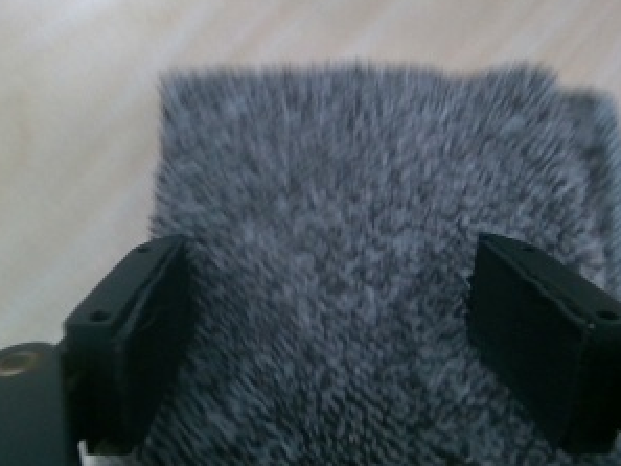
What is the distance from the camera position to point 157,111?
13.9 cm

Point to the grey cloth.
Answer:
(377, 214)

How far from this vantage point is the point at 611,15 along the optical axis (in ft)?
0.525

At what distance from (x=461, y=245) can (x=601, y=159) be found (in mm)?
60

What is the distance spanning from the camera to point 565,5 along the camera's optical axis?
0.160 m

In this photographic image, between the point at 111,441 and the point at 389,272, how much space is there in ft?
0.211

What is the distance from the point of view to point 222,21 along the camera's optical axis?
5.94 inches

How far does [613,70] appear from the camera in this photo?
0.153 m

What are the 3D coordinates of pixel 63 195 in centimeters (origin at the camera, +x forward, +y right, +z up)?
(12.9, -7.2, 1.1)

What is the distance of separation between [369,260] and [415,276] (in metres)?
0.011

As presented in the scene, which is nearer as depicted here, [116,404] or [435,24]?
[116,404]

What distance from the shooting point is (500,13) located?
0.158 meters

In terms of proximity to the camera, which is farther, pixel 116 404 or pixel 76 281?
pixel 76 281

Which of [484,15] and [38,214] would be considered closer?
[38,214]

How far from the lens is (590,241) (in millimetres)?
114

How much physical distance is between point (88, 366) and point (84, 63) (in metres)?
0.118

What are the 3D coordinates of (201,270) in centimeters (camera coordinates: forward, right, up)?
(10.3, -2.5, -0.9)

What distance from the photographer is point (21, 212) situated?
4.97 inches
